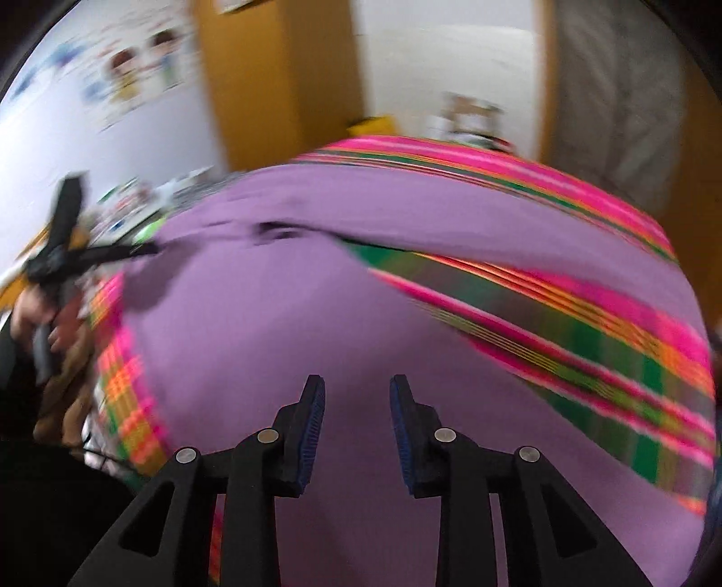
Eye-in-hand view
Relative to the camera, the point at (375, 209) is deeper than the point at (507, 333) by 5 in.
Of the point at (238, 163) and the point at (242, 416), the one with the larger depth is the point at (238, 163).
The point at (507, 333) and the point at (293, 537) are 7 in apart.
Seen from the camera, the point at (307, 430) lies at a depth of 3 in.
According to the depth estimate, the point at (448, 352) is 6 in from the camera.
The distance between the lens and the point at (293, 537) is 4 in.
